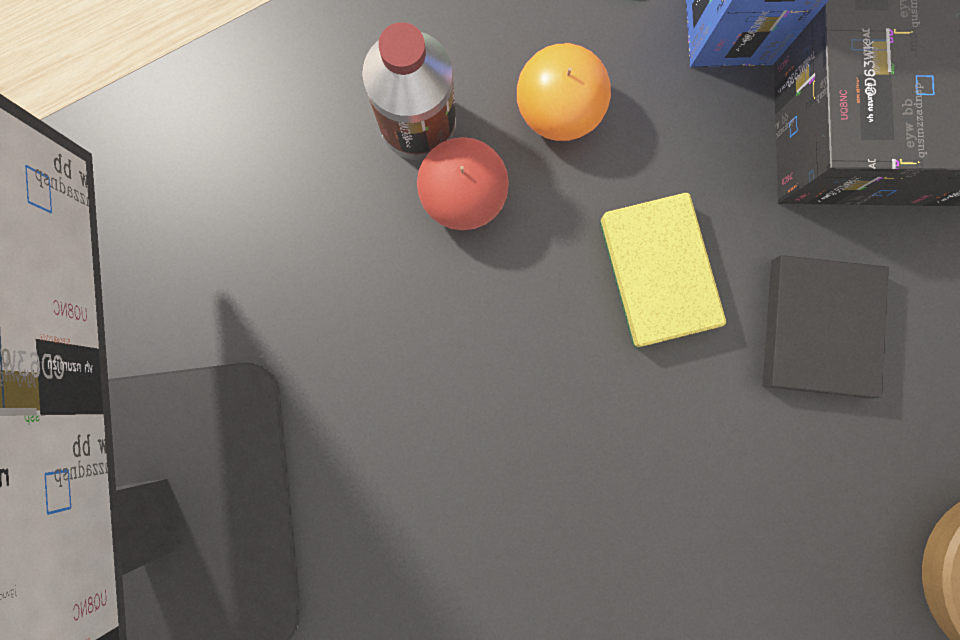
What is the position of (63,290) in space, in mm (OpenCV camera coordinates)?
(-246, -17, 466)

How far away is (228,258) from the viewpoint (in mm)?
639

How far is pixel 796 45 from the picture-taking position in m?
0.611

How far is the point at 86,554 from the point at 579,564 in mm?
347

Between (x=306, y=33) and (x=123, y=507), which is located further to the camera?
(x=306, y=33)

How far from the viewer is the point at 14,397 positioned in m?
0.404

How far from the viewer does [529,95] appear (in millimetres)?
598

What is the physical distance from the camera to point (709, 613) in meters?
0.610

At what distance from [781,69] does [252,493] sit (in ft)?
1.769

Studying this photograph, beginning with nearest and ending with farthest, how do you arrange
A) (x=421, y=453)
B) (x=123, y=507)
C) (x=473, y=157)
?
1. (x=123, y=507)
2. (x=473, y=157)
3. (x=421, y=453)

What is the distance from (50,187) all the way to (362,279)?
0.781 ft

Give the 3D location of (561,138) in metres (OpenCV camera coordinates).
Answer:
(0.064, -0.142, 0.618)

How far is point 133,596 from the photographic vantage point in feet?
1.968

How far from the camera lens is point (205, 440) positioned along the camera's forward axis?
61.3 centimetres

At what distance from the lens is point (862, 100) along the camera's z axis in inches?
21.80

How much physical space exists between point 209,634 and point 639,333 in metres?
0.399

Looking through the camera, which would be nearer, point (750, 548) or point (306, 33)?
point (750, 548)
